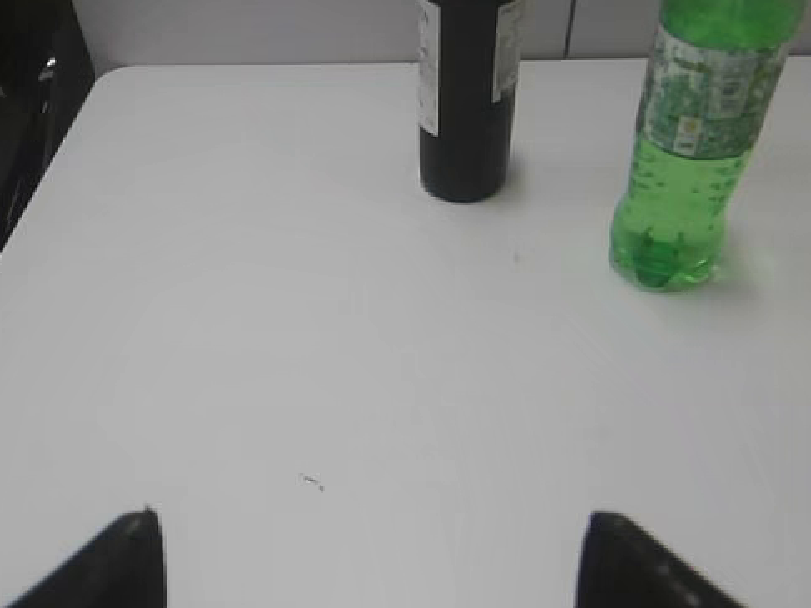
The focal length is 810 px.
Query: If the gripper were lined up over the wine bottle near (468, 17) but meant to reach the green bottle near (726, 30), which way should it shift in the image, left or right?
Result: Right.
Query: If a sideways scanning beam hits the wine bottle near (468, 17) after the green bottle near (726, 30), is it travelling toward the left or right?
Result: Left.
